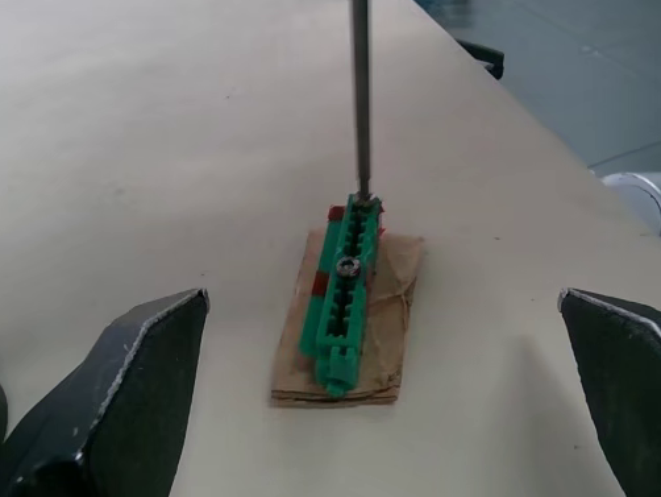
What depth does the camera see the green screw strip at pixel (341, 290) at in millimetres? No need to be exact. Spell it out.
One hundred fourteen millimetres
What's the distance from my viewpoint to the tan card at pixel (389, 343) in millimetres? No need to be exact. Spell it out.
One hundred fourteen millimetres
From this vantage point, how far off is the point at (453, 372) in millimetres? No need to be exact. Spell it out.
One hundred eight millimetres
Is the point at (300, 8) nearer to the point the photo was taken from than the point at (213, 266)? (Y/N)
N
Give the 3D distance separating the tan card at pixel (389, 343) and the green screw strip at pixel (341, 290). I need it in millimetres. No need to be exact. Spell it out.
Sixteen millimetres
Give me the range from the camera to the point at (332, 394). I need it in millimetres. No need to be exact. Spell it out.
One hundred six millimetres
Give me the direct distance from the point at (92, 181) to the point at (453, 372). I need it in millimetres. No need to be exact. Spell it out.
One hundred twenty-four millimetres
